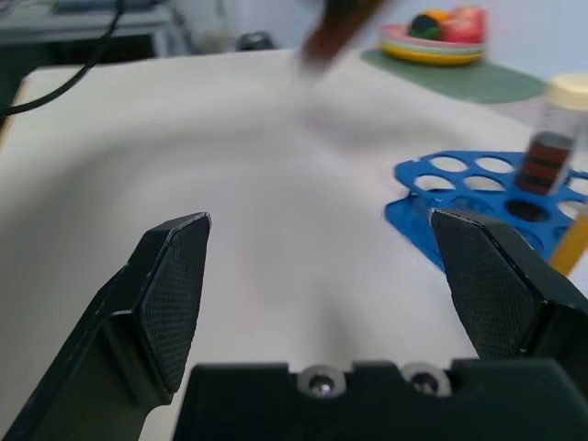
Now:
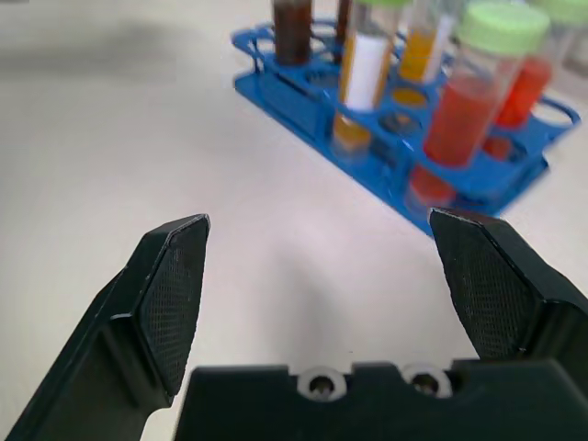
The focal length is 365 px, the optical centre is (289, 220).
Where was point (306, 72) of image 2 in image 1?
hidden
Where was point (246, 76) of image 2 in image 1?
[402, 207]
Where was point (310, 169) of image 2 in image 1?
hidden
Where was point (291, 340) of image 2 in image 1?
out of view
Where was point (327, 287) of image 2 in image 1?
out of view
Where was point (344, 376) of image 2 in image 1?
on the gripper
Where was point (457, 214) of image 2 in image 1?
on the gripper
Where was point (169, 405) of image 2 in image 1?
on the gripper
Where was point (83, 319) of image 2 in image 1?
on the gripper
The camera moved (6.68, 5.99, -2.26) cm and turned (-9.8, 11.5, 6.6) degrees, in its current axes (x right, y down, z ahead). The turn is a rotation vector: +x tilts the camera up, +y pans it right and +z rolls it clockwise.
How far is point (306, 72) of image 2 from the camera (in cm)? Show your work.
Match in image 1: hidden, so can't triangulate
Depth by eye ≈ 26.4 cm
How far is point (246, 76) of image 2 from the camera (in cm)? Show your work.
Match in image 1: (402, 207)
Lens distortion: small
Corrected for the turn = (402, 207) rotated by (9.8, -11.5, -6.6) degrees = (321, 137)
Disparity in x = 321 − 246 = 75 px
Pixels from centre = 321 − 289 = 32 px
Depth = (focal length × move right − pixels from centre × move ahead) / disparity = (365 × 6.68 − 32 × (-2.26)) / 75 = (2438.2 − (-72.32)) / 75 = 2510.52 / 75 = 33.5 cm
